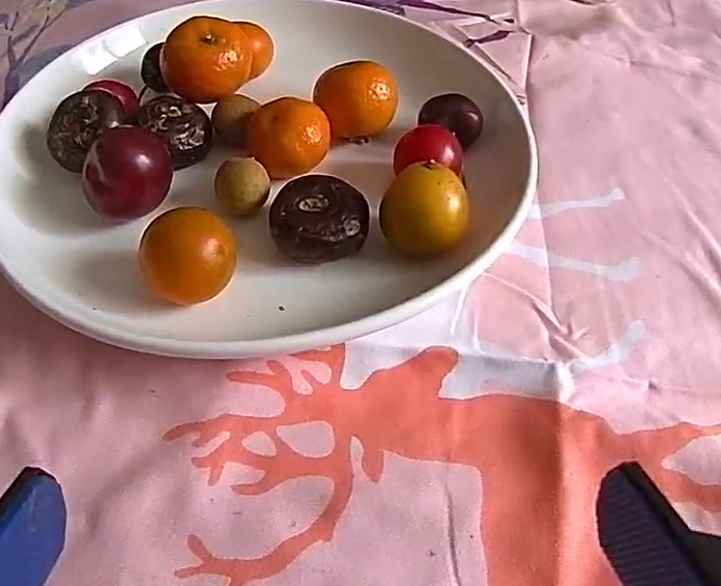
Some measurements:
distance from camera to pixel 433,527 (cm) ... 19.6
closer to viewer pixel 686,125 vs pixel 523,552 ... pixel 523,552
pixel 58,298 depth from viewpoint (cm) ... 21.0
distance from camera to pixel 709,572 (cm) ... 7.4
